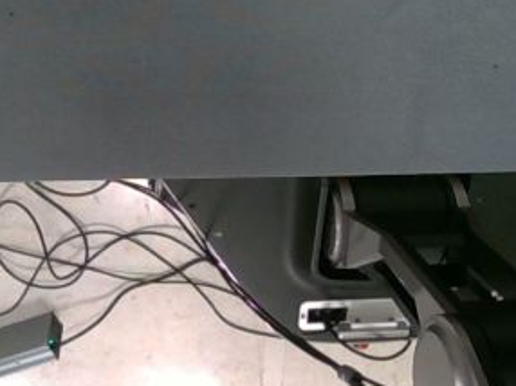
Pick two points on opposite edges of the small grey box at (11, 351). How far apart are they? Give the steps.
Actual span ≈ 10.1 cm
Edge pixels: (3, 326), (18, 371)
Span in pixels = sqrt((18 - 3)^2 + (371 - 326)^2) = 47 px
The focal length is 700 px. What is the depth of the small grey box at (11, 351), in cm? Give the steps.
Depth = focal length * actual span / span in pixels = 700 * 10.1 / 47 = 150.4 cm
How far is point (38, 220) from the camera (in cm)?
132.5
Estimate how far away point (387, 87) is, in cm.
23.4
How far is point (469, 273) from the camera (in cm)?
82.0
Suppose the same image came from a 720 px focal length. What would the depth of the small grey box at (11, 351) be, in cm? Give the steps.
Depth = focal length * actual span / span in pixels = 720 * 10.1 / 47 = 154.7 cm
